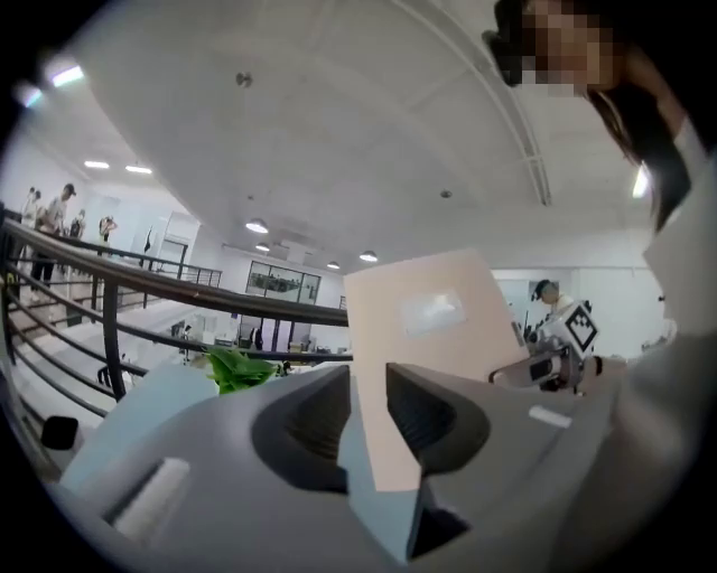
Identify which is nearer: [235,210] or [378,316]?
[378,316]

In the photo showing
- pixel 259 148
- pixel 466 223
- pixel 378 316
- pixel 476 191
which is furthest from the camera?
pixel 466 223

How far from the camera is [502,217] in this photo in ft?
9.81

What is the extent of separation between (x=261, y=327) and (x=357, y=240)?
4.65 m

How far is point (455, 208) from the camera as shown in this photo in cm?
314.6

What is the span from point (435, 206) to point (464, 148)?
54.00 inches

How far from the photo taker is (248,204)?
11.271ft

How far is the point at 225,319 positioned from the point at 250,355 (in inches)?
236.73

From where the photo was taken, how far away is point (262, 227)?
3.14m

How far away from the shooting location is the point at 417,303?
0.779 ft

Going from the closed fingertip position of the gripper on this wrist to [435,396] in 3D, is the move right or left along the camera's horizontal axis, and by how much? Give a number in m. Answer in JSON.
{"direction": "right", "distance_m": 0.027}

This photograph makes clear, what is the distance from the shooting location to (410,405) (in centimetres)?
8.4

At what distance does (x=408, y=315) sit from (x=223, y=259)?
6.61 metres

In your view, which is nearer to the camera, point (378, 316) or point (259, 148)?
point (378, 316)

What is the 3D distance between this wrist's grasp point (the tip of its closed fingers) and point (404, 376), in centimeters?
2.6

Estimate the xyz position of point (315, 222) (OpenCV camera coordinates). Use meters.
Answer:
(-1.200, -1.657, 4.229)

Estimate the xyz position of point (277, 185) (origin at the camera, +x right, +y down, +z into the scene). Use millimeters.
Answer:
(-1751, -2092, 3030)

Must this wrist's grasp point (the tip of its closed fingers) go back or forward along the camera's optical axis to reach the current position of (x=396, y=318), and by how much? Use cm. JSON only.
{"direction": "forward", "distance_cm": 12.4}

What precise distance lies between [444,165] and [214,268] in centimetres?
660.6

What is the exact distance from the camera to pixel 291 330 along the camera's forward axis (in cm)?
609.9

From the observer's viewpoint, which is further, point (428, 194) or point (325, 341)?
point (325, 341)

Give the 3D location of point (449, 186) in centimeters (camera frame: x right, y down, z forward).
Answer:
(166.8, -184.9, 268.8)

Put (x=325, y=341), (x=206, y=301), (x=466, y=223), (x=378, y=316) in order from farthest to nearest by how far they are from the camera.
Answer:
(x=325, y=341), (x=466, y=223), (x=206, y=301), (x=378, y=316)

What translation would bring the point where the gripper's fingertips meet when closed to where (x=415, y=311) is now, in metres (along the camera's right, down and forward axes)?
(0.069, -0.015, 0.122)

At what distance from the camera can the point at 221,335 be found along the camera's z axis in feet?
15.12

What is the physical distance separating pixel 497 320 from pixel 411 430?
0.21 metres

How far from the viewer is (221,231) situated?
4.22 metres
